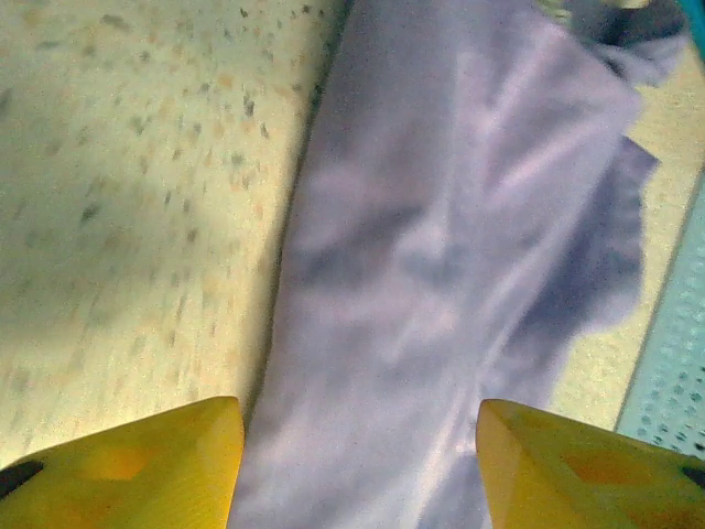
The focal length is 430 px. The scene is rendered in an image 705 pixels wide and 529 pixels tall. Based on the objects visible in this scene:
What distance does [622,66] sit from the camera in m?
0.178

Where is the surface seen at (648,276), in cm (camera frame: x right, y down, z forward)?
(26.3, 1.1, 37.7)

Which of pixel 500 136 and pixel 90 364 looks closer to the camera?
pixel 90 364

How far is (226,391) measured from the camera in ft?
0.428

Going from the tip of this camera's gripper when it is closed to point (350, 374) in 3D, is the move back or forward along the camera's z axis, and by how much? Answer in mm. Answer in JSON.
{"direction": "forward", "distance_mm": 50}

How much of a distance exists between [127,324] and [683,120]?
0.396 metres

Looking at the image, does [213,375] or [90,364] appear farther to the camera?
[213,375]

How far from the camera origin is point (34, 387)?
97 millimetres

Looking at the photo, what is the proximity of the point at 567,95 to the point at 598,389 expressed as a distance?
30.7 cm

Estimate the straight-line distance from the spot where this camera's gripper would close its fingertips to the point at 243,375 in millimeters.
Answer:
53

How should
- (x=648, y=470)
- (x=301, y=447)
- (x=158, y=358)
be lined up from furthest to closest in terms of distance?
1. (x=301, y=447)
2. (x=158, y=358)
3. (x=648, y=470)

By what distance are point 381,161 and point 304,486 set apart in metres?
0.113

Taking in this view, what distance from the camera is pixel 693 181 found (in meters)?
0.384

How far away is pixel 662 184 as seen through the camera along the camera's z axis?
13.07 inches

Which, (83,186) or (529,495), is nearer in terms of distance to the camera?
(529,495)

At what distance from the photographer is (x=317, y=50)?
118 mm

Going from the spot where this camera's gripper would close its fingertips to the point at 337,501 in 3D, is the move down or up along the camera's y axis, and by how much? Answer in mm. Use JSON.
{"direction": "down", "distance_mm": 53}

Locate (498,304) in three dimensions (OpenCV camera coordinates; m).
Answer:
(0.064, 0.018, 0.188)

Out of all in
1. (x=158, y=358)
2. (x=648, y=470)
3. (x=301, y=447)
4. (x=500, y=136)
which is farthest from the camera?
(x=500, y=136)

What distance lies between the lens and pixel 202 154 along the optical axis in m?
0.106

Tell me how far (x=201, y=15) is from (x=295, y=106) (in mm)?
31

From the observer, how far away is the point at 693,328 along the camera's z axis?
0.399 meters

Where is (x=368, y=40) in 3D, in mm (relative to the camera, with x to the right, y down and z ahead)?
(5, -63, 120)

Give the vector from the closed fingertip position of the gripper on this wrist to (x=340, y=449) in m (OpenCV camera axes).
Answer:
(-0.005, 0.031, 0.057)

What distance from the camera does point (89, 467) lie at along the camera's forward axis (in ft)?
0.214

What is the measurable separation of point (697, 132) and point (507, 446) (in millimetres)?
403

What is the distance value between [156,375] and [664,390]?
483mm
